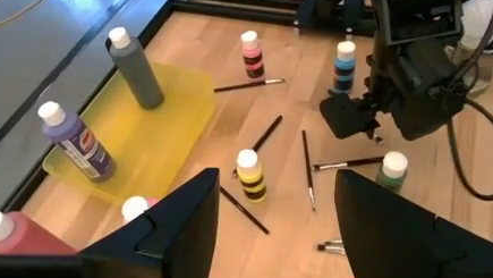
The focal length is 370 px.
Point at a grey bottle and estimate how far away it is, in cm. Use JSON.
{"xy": [124, 49], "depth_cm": 58.0}
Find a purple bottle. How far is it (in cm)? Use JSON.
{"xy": [66, 129], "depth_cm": 49.9}
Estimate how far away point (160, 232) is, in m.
0.07
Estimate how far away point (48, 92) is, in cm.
205.7
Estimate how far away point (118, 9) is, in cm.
248.8
